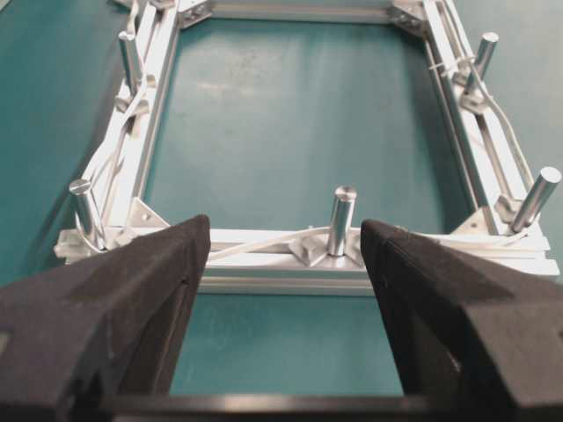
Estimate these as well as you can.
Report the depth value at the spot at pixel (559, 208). 42.2 centimeters
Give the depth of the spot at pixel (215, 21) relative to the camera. 57.9 centimeters
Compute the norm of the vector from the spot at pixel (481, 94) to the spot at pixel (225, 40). 25.1 centimeters
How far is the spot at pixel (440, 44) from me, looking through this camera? 52.5 centimeters
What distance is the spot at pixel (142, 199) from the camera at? 40.6 centimeters
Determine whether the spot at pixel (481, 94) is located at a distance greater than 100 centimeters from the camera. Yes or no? no
